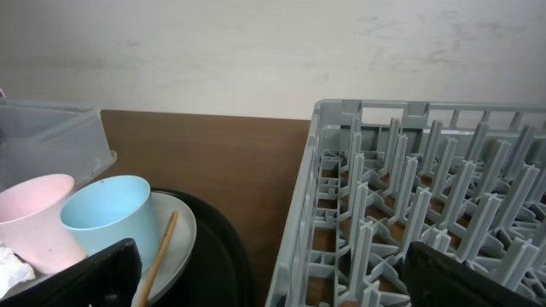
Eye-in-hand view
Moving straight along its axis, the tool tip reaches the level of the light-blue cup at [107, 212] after 0.156 meters.
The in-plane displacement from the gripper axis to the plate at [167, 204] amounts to 0.136 meters to the left and 0.140 meters down.
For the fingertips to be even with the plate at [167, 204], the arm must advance 0.228 meters.
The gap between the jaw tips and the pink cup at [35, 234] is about 0.266 meters.
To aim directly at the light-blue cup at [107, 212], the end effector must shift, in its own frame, down.
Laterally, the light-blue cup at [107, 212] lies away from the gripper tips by 0.167 meters to the left.
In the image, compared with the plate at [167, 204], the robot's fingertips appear lower.
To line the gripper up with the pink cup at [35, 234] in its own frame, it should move 0.214 meters to the left and 0.100 meters down.
